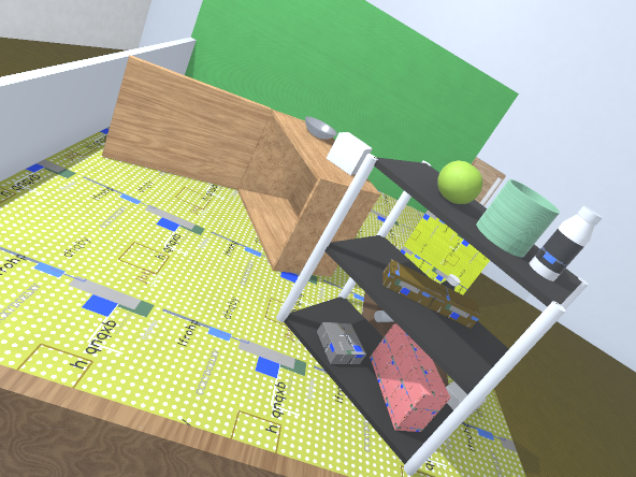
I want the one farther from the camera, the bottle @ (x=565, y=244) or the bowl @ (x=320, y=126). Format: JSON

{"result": "bowl"}

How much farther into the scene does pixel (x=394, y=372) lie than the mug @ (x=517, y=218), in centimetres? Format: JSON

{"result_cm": 19.5}

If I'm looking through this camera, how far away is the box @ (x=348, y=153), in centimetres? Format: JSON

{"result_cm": 98.9}

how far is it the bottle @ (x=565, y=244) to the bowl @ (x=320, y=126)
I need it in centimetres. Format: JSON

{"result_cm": 73.7}

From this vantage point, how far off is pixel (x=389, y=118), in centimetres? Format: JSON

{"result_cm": 166.4}

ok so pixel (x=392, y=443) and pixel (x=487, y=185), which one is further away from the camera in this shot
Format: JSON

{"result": "pixel (x=487, y=185)"}

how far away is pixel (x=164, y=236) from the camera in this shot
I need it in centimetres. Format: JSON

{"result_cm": 94.5}

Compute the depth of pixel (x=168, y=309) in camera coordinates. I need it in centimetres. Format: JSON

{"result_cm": 78.6}

